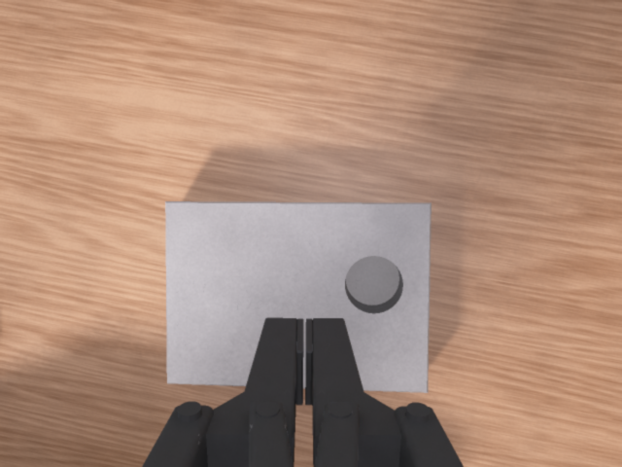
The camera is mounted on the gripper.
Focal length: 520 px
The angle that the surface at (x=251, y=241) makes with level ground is 0 degrees.
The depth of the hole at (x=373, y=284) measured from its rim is 0.015 m.
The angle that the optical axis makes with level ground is 84 degrees.
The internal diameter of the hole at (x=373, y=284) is 0.020 m.
